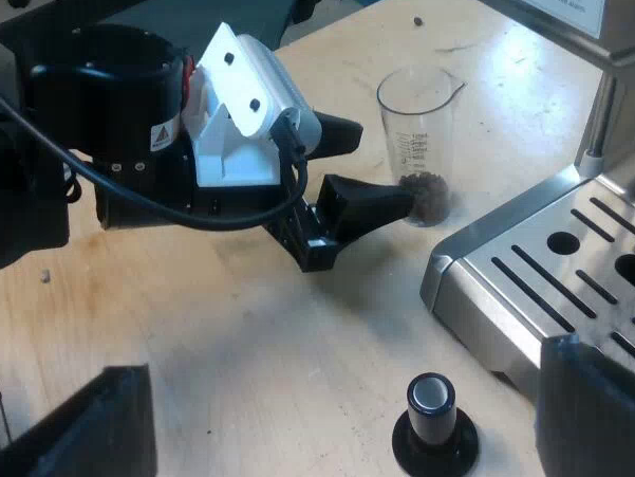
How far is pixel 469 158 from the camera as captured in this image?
53.7 cm

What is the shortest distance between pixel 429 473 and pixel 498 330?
9.0 centimetres

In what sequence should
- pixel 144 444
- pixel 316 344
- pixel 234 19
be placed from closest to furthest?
pixel 144 444 < pixel 316 344 < pixel 234 19

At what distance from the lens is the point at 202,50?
1271 mm

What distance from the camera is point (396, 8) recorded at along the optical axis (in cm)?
70.5

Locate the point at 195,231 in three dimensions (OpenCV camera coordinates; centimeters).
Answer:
(-10.0, -0.6, 53.7)

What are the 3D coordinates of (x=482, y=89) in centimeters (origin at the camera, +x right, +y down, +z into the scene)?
(15.1, -13.6, 59.2)

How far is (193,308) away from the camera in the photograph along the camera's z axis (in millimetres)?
484

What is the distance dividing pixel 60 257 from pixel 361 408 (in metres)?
0.293

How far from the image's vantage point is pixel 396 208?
41.6 centimetres

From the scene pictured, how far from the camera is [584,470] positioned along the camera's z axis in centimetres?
9.1

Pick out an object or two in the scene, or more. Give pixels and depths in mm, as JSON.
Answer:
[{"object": "desk", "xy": [251, 348], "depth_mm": 452}]

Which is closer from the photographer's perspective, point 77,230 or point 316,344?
point 316,344

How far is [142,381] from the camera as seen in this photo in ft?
0.334

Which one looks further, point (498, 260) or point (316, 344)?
point (316, 344)

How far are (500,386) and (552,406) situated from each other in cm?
31.4

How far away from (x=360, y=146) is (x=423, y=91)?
128mm

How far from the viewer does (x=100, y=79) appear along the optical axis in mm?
289
